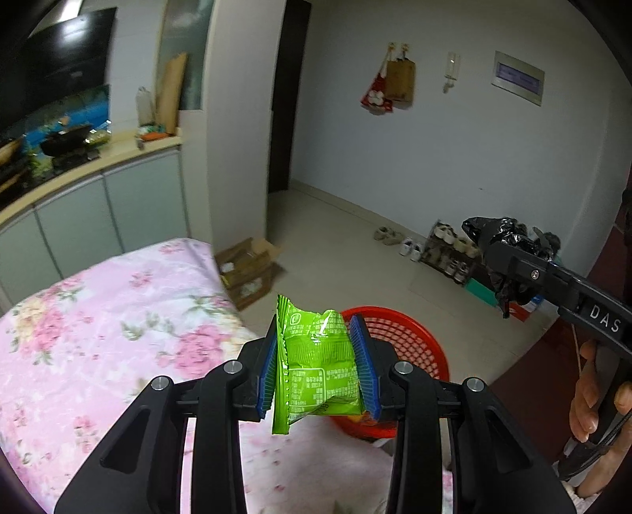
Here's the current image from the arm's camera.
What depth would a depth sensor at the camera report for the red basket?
I'd estimate 0.37 metres.
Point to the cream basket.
I can't see the cream basket here.
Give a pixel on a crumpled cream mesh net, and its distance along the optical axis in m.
This image doesn't seem to have a crumpled cream mesh net in it.
